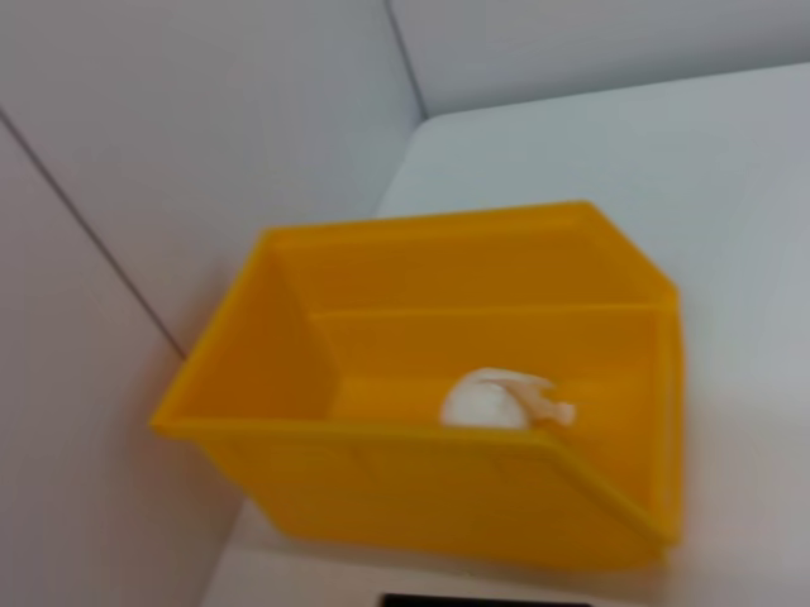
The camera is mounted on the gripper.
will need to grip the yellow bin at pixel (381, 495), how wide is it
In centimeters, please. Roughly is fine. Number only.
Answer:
16
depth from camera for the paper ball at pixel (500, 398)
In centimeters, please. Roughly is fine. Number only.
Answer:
38
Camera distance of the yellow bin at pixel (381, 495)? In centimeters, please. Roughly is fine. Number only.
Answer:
34
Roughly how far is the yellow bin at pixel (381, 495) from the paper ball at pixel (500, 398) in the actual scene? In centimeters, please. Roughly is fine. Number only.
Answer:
8
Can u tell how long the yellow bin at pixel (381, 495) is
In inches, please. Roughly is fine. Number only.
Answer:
9
